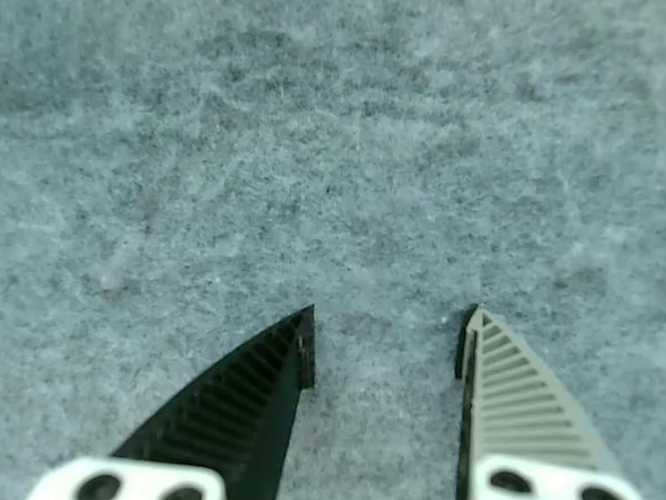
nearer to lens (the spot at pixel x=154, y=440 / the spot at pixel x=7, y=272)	spot at pixel x=154, y=440
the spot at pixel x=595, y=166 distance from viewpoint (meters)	0.109
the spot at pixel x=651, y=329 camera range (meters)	0.114
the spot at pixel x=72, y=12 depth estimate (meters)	0.115
